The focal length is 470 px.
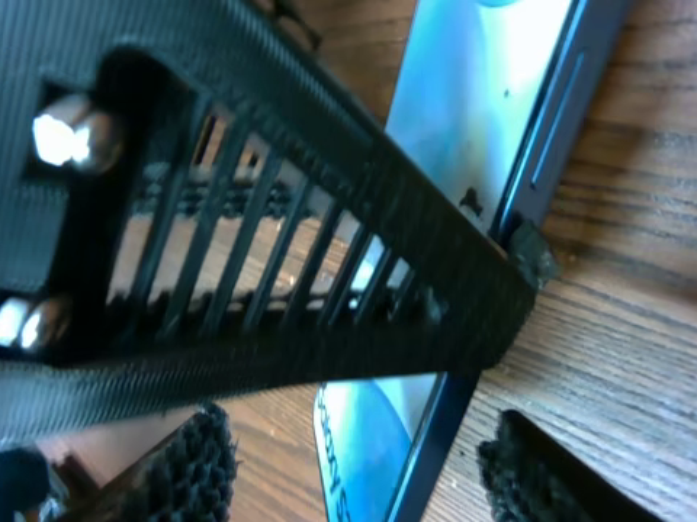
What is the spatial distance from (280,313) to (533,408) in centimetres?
10.6

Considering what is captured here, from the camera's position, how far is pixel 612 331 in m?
0.120

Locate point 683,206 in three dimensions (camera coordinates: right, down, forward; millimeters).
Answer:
(77, -13, 104)

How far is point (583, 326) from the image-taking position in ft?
0.410

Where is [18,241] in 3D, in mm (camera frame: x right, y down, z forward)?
(-31, -2, 45)

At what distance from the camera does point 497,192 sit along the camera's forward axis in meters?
0.075

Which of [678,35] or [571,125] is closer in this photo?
[571,125]

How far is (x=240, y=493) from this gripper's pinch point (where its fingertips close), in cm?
21.0

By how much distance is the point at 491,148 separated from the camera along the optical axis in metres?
0.080

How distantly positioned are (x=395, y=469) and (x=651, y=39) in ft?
0.354

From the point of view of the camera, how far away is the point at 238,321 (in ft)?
0.209

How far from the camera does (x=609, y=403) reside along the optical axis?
12.4cm

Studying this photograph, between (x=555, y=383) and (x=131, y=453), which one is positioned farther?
(x=131, y=453)

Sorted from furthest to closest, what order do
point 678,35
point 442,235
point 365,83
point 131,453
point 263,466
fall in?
point 131,453 → point 263,466 → point 365,83 → point 678,35 → point 442,235

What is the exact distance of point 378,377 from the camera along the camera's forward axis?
0.067m

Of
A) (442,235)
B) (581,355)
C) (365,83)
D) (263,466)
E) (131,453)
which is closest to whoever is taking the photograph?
(442,235)

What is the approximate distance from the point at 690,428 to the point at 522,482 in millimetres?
65

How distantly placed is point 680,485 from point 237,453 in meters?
0.213

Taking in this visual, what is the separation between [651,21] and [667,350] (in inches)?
3.06

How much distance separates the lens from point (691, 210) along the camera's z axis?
10.3 cm

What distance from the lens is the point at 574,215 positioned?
0.394 ft

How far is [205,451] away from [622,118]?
0.375 feet

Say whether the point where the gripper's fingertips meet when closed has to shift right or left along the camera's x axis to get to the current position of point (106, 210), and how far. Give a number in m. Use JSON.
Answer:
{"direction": "left", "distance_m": 0.029}

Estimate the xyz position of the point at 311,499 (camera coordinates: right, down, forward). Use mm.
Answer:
(-17, 114, 225)

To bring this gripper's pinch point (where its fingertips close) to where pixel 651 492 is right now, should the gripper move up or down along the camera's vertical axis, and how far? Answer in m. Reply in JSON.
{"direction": "down", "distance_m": 0.028}

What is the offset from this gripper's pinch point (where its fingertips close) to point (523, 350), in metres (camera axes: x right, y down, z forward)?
(0.048, -0.008, 0.043)
